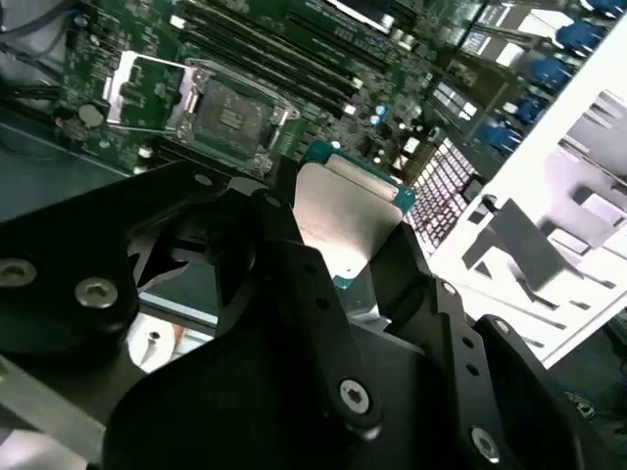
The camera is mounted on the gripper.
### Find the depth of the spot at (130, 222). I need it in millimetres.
The camera is 79 mm from the spot at (130, 222).

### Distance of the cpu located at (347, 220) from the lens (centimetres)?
About 15 cm.

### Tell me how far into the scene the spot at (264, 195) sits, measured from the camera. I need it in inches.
Maybe 4 in.

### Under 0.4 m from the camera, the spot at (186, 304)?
Yes.

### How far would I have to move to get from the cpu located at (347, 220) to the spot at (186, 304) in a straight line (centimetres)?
Roughly 16 cm.

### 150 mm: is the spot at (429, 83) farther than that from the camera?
Yes.

